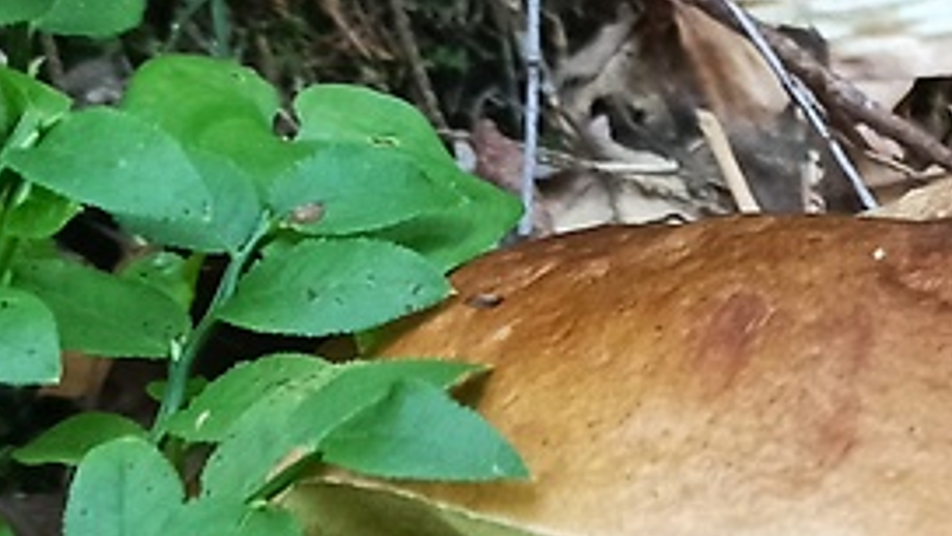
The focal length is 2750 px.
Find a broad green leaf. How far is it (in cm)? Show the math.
Pixel: (330, 289)
Edges: (222, 306), (446, 278)
Span in the image = √((446 - 222)² + (306 - 278)²) = 226 px
Actual span ≈ 2.4 cm
Distance from the camera = focal length × actual span / span in the image = 2750 × 2.4 / 226 = 29.2 cm
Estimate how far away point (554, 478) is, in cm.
27.5
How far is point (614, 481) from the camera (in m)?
0.27
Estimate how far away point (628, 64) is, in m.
0.45
